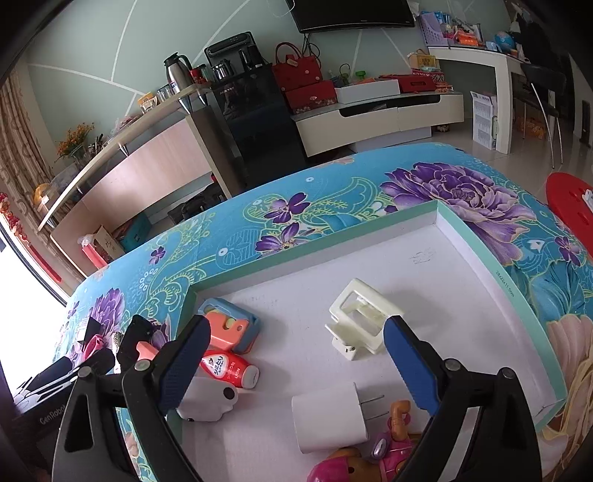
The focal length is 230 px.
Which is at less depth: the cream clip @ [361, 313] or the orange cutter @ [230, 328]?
cream clip
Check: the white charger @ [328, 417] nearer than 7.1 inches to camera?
yep
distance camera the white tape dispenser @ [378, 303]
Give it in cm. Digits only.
14.9
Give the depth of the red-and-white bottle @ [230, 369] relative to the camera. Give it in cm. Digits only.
15.9
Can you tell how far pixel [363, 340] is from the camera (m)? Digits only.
0.142
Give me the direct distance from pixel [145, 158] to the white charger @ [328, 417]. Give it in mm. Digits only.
1581
